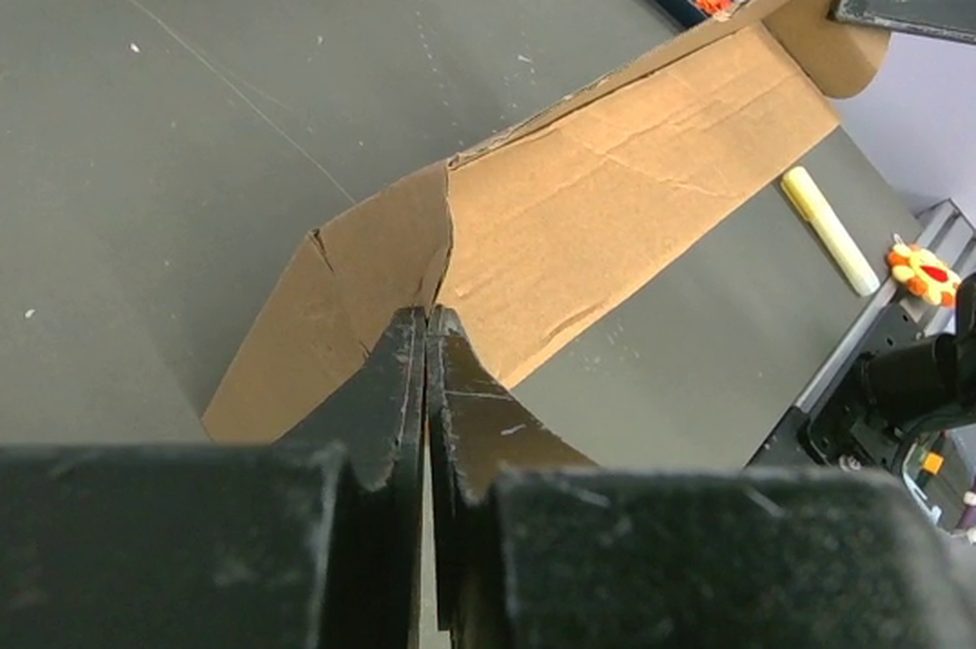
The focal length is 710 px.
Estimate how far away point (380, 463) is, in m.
0.072
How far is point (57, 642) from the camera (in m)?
0.029
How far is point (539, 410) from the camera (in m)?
0.397
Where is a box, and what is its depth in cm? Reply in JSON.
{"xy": [532, 232], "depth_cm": 20.4}
